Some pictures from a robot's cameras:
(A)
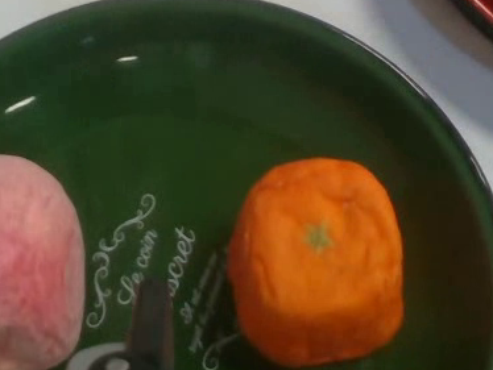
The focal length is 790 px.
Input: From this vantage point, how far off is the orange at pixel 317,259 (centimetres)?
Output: 24.2 centimeters.
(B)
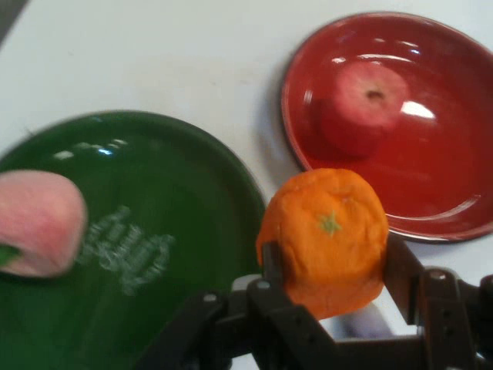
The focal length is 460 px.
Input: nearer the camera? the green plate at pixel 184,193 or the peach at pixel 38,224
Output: The peach.
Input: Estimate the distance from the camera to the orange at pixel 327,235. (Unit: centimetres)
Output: 17.4 centimeters.
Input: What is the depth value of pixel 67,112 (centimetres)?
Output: 39.8 centimeters.
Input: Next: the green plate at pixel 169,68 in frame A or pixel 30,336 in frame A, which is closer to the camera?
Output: Pixel 30,336 in frame A.
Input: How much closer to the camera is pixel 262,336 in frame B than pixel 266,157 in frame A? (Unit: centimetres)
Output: 18.1 centimeters.
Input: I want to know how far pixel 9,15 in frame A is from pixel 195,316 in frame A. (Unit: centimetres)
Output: 15.4 centimeters.
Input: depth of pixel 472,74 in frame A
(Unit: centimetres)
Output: 32.4 centimeters.
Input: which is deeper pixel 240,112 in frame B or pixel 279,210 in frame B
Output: Pixel 240,112 in frame B.
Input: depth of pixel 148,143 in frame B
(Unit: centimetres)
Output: 38.1 centimeters.
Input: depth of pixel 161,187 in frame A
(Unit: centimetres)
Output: 29.9 centimeters.
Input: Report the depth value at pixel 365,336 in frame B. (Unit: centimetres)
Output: 32.5 centimeters.
